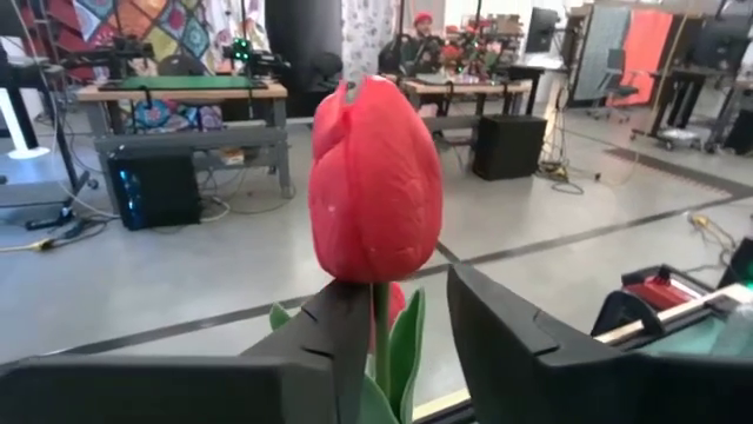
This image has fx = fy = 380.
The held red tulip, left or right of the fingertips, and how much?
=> The left/right displacement of the held red tulip relative to the tool tip is 0.4 in to the left.
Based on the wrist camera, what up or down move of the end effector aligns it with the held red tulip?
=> Looking through the wrist camera, the vertical separation between the gripper's forward line and the held red tulip is 1.3 in up.
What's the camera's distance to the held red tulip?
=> The range from the camera to the held red tulip is 3.3 in.
